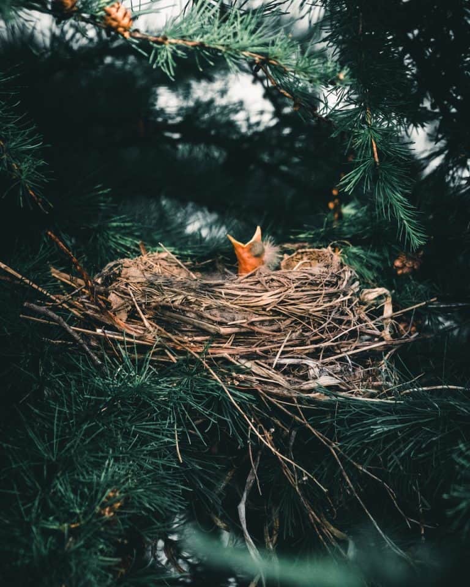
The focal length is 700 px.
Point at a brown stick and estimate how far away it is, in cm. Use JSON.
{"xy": [67, 329], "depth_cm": 32.2}
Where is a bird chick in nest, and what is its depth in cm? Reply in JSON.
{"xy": [255, 253], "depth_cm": 40.9}
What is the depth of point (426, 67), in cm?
37.3
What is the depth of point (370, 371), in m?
0.36
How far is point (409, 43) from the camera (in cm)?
36.6
